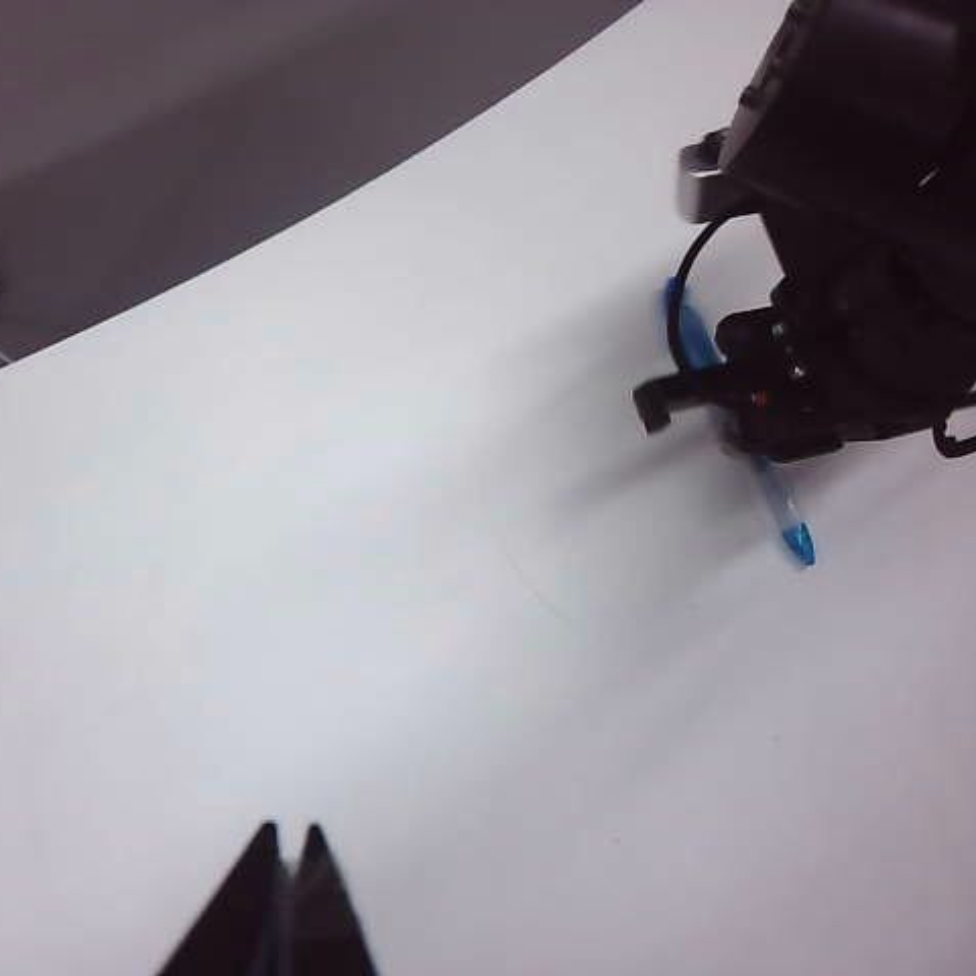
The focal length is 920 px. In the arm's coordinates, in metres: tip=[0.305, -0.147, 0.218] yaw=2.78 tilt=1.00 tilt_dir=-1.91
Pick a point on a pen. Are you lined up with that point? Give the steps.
Pen: pixel (787, 525)
Where the gripper would land if it went straight down: (359, 949)
Gap right in the image ≈ 0.182 m
Gap up in the image ≈ 0.171 m
Image right, in the arm's axes = (cos(yaw), sin(yaw)) = (cos(2.78), sin(2.78)) = (-0.935, 0.354)
Image up, in the arm's axes = (-sin(yaw), cos(yaw)) = (-0.354, -0.935)
Move = gap right × image right + gap up × image up = 0.182 × (-0.935, 0.354) + 0.171 × (-0.354, -0.935) = (-0.231, -0.095) m
Target = tip + move = (0.305, -0.147) + (-0.231, -0.095) = (0.074, -0.242) m
Distance to move = √((-0.231)² + (-0.095)²) = 0.250 m
Lined up (within 0.02 m)? 0.250 ≥ 0.02, so no
